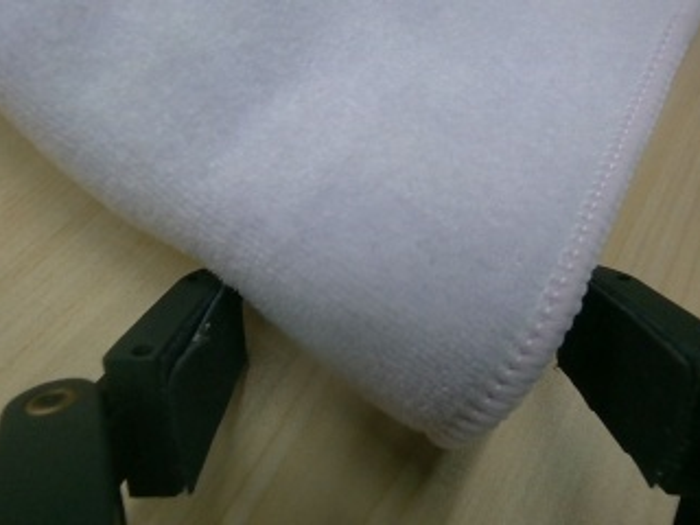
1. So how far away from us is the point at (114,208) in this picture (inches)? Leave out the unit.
3.9
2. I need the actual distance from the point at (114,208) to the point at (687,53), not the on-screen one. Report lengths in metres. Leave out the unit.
0.201
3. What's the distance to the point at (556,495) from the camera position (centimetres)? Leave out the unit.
10.8
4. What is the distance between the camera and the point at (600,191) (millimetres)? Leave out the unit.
83
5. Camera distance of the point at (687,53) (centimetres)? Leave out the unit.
17.3
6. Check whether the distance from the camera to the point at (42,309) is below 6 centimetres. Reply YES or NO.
NO
